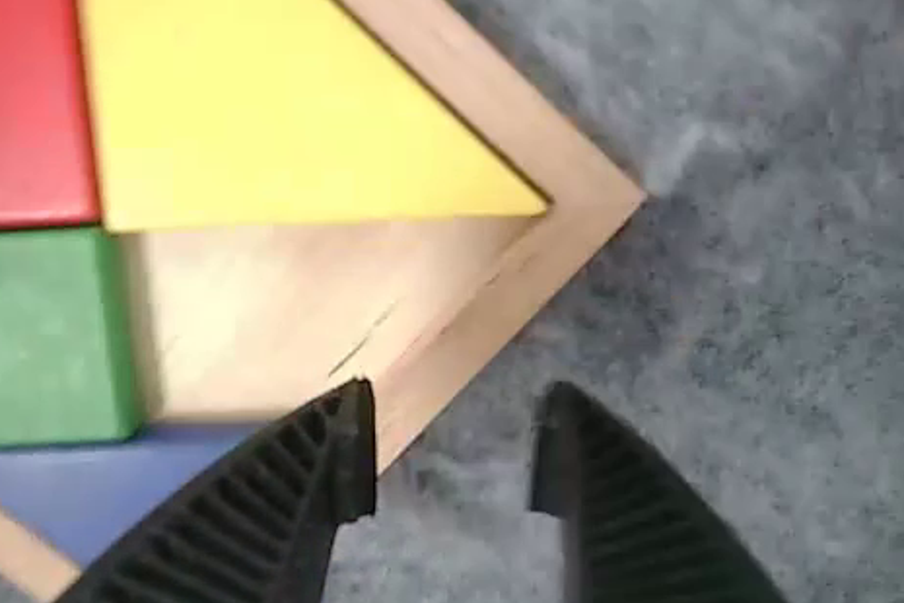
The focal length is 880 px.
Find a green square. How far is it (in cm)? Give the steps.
Location: (8, 321)
Edge pixels: (2, 233), (15, 445)
Size in pixels = √((15 - 2)² + (445 - 233)²) = 212 px
Real size ≈ 3.6 cm
Depth = focal length · real size / size in pixels = 880 · 3.6 / 212 = 14.9 cm
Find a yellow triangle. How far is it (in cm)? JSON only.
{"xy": [251, 106], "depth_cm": 13.9}
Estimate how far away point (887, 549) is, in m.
0.161
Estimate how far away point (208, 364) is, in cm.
15.4
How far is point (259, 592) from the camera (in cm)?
8.9
